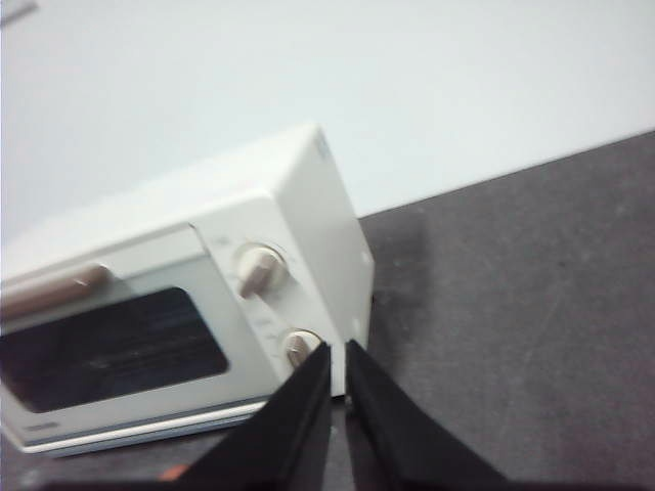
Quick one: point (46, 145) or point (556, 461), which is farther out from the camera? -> point (46, 145)
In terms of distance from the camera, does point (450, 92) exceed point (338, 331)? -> yep
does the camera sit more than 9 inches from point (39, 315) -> yep
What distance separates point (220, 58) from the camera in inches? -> 26.6 inches
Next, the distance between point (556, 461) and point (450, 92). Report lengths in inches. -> 20.5 inches
